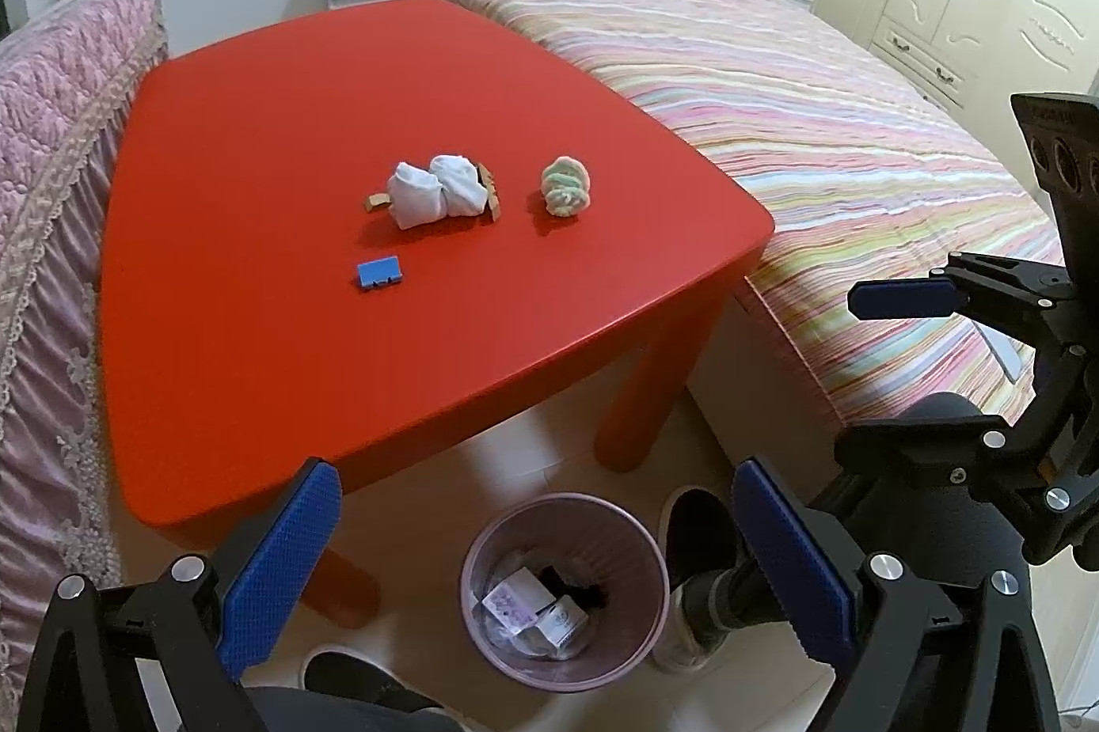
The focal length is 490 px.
Q1. If you measured from the camera, would the round pink bin or the smooth red worktop be closer?
A1. The smooth red worktop

Q2. Set the gripper width for the pale green crumpled ball: how wide is it? Say it as you would aloud.
A2. Four centimetres

Q3. Camera distance of the pale green crumpled ball? Say it as you would aloud.
A3. Thirty-three centimetres

Q4. In the actual world, the pale green crumpled ball at pixel (x=568, y=186) is how far from the smooth red worktop at pixel (x=231, y=271)? Say it as you would aloud.
A4. Twenty-four centimetres

